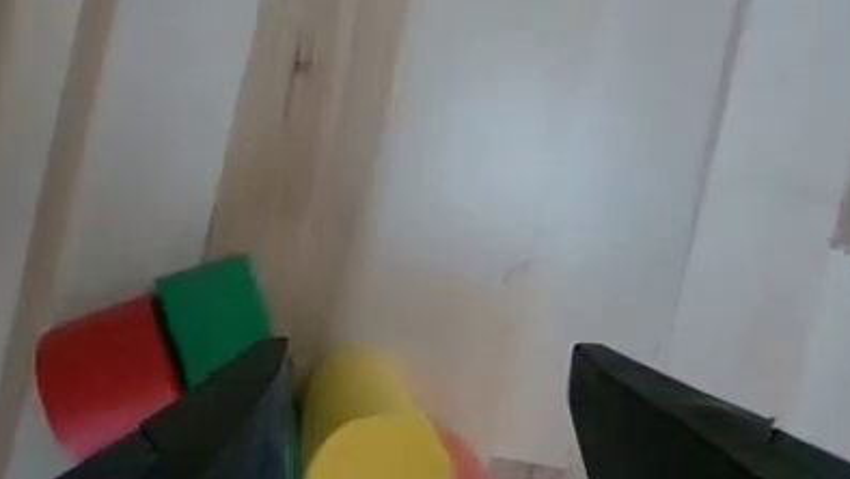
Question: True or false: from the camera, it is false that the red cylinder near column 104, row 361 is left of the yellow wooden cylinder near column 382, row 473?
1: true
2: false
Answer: 2

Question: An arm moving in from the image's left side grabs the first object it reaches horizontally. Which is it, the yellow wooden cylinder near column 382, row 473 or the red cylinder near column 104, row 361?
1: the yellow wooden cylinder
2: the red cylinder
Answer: 2

